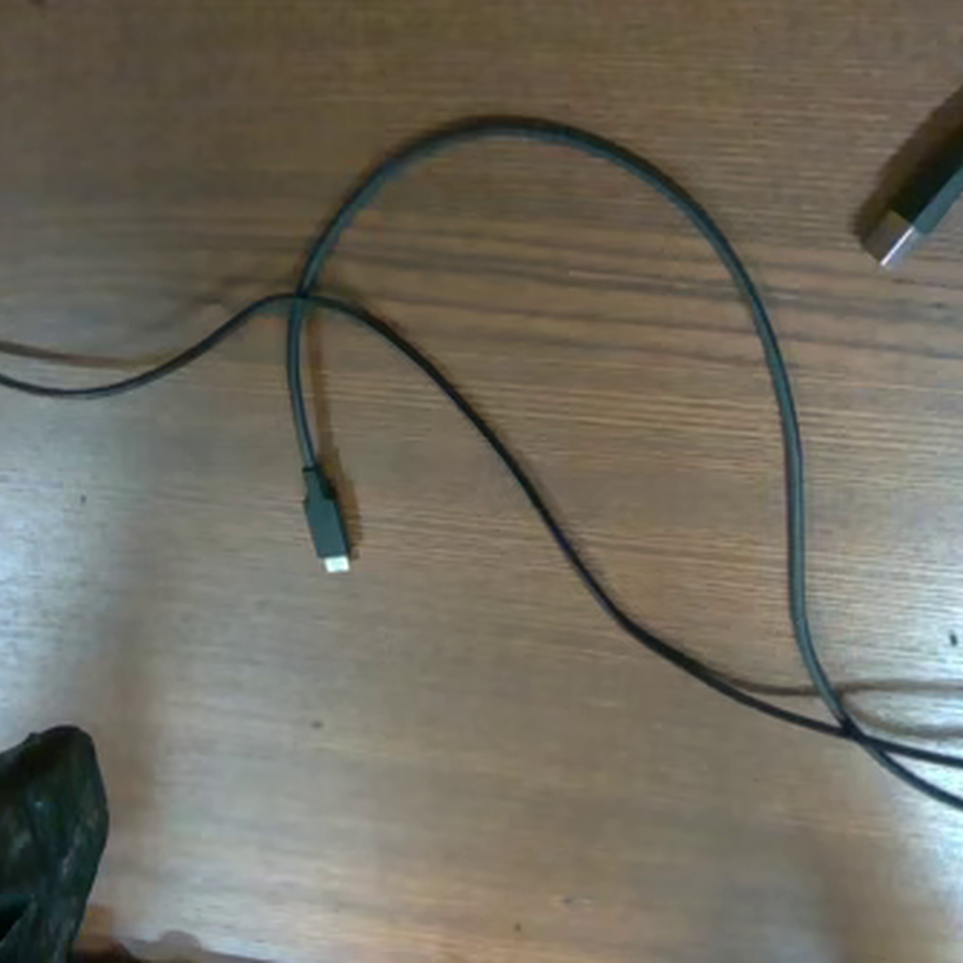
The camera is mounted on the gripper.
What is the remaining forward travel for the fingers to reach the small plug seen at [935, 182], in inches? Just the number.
7.4
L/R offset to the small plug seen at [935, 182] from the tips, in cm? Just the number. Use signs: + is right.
10.0
